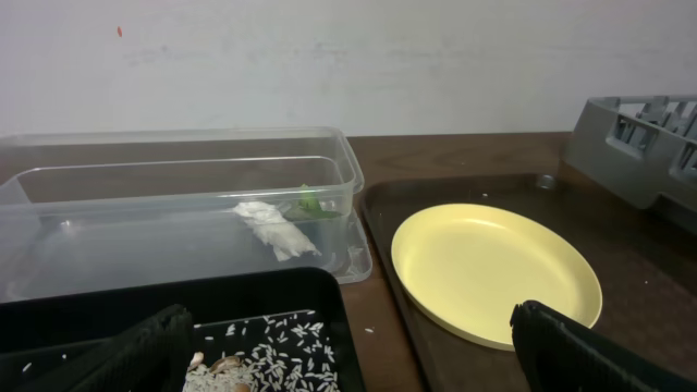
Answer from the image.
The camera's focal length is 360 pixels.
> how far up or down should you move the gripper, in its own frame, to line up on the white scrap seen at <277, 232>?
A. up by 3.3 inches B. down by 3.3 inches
B
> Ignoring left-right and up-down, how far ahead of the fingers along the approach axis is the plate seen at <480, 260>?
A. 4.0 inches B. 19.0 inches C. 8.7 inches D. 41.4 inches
C
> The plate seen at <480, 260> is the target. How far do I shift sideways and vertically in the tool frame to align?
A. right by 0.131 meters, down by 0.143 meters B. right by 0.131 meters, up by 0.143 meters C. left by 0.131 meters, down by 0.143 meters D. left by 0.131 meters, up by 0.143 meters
A
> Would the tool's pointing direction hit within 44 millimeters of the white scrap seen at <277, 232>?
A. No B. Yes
A
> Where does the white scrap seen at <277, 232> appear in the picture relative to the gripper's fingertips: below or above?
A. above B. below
A
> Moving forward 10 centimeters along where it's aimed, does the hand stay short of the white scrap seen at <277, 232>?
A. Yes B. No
A
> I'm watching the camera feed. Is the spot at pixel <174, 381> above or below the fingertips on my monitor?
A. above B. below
B
